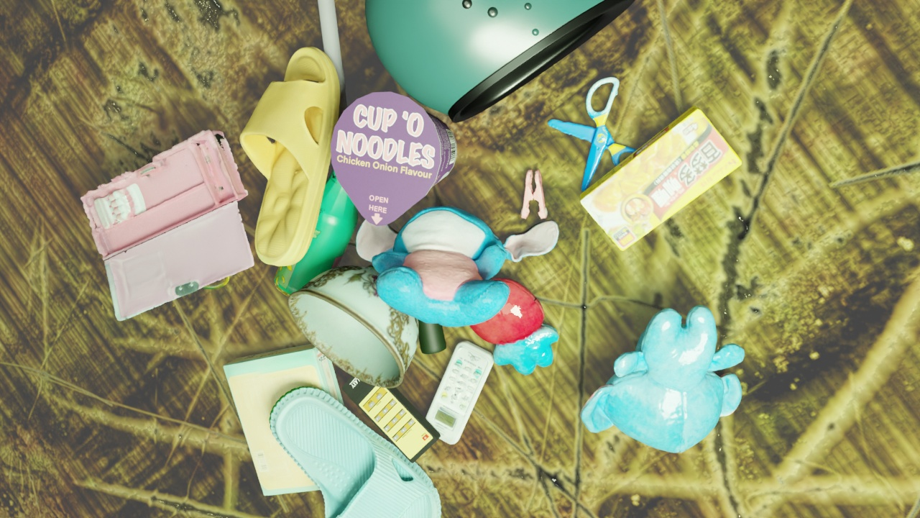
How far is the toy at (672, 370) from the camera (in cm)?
70.1
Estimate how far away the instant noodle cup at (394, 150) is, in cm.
73.2
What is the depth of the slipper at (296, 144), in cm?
75.9
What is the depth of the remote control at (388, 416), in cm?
83.8
